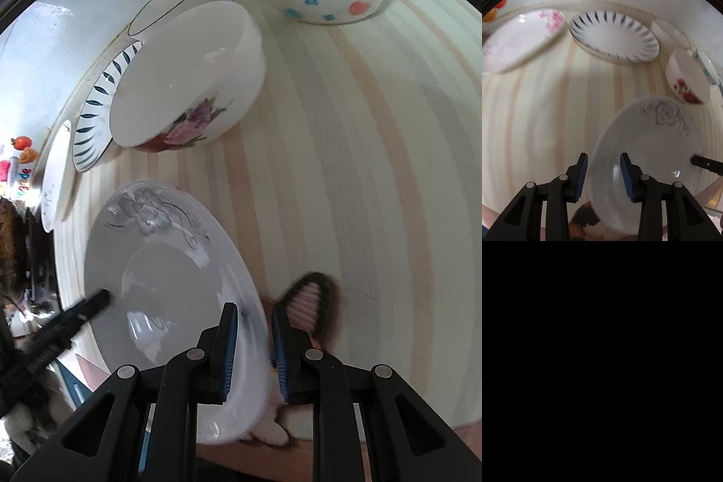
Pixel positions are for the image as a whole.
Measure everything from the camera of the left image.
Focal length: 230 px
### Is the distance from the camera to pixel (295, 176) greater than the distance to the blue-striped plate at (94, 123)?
no

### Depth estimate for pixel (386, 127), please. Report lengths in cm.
9.3 cm

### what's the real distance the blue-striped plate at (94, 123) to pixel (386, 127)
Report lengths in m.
0.346 m

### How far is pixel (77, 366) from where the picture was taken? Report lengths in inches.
13.9 in

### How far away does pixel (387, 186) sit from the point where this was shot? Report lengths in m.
0.095 m

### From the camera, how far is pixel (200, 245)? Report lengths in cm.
14.3 cm

